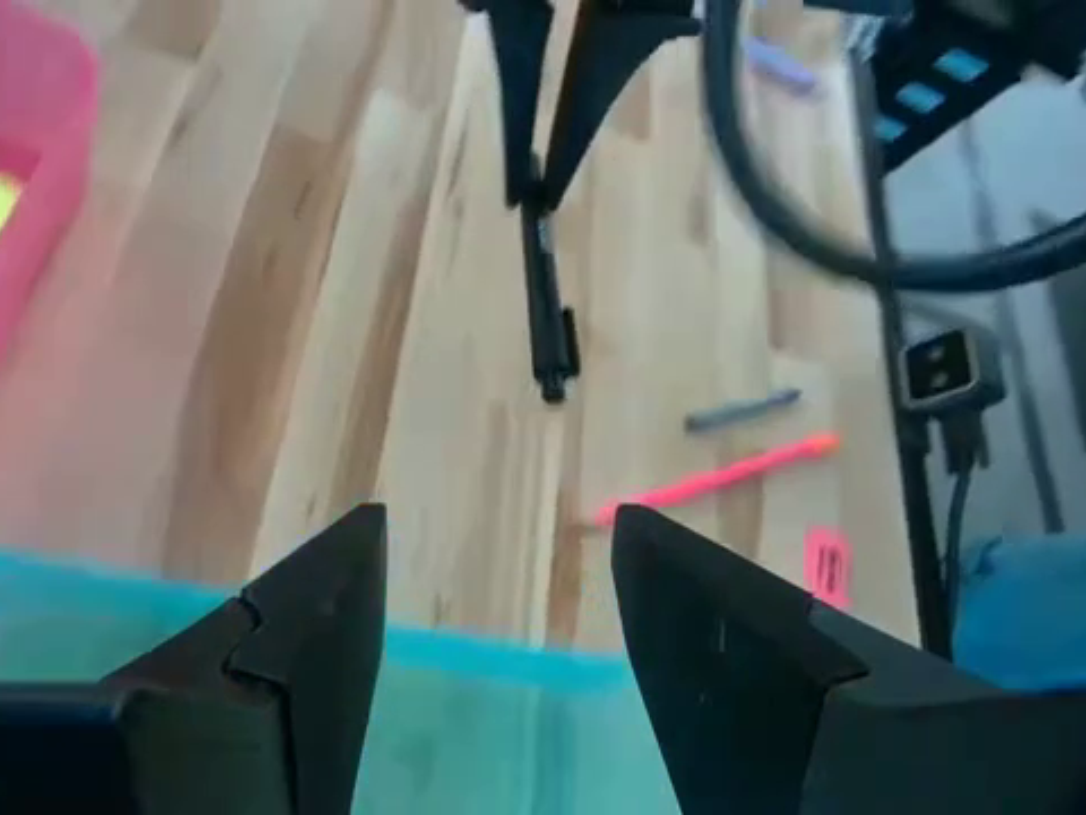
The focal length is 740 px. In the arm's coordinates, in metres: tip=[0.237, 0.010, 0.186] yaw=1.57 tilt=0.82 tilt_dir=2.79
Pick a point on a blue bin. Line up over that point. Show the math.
Blue bin: at (510, 734)
Where the gripper would land: (297, 660)
Gap right in the picture ~ 0.090 m
Gap up in the picture ~ -0.028 m
Picture right, in the arm's axes = (cos(yaw), sin(yaw)) = (cos(1.57), sin(1.57)) = (0.001, 1.000)
Picture up, in the arm's axes = (-sin(yaw), cos(yaw)) = (-1.000, 0.001)
Move = gap right * picture right + gap up * picture up = 0.090 * (0.001, 1.000) + (-0.028) * (-1.000, 0.001) = (0.028, 0.090) m
New position = tip + move = (0.237, 0.010) + (0.028, 0.090) = (0.265, 0.100) m
Distance to move = sqrt(0.028**2 + 0.090**2) = 0.094 m
Lined up already (within 0.02 m)? 0.094 >= 0.02, so no
